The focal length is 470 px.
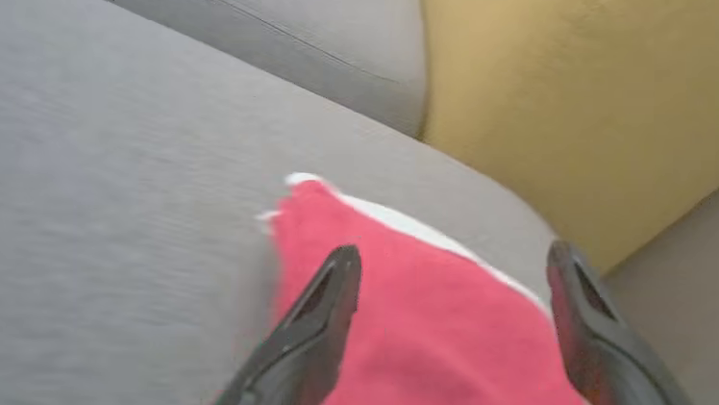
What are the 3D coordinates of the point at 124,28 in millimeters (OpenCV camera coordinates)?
(-130, -98, 296)

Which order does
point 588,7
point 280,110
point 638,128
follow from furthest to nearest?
point 638,128
point 588,7
point 280,110

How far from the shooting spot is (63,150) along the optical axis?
213mm

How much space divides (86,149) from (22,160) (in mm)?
24

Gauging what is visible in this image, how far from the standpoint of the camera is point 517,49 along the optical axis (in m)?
0.42

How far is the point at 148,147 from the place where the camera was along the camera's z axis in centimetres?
23.6

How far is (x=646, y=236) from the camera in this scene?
53.9 cm

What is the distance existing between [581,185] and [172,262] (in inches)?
16.47

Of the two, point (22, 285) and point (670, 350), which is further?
point (670, 350)

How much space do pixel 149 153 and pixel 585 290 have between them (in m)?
0.21

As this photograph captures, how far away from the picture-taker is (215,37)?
45.2 cm

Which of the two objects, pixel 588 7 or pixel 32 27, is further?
pixel 588 7

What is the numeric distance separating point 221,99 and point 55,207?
12.1cm

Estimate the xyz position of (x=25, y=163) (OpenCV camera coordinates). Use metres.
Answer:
(-0.124, -0.014, 0.200)

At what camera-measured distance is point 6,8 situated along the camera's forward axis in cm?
25.9

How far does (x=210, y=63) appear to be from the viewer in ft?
1.03

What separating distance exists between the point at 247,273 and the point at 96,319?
5.8 centimetres

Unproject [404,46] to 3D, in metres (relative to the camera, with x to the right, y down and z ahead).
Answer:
(0.054, -0.184, 0.568)

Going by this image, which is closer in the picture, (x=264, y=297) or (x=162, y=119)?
(x=264, y=297)

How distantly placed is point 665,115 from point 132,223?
44.7 cm

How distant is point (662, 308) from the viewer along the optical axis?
1.667 feet

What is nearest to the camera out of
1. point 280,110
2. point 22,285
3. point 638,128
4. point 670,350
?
point 22,285

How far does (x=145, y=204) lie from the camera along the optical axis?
21.3 cm
